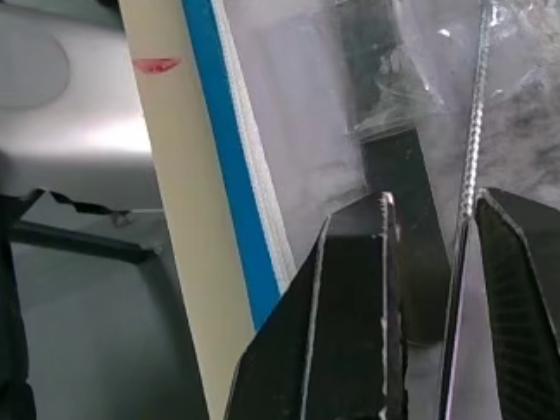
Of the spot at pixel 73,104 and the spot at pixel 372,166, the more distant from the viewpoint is the spot at pixel 73,104.
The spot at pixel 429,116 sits 11.8 cm from the camera.
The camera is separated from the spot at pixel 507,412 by 8.1 cm.
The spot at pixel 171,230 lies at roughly 13.1 cm from the camera.
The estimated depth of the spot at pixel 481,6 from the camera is 12.2 cm.
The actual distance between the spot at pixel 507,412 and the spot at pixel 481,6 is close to 7.6 cm.
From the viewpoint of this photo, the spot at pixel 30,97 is 32.2 cm away.
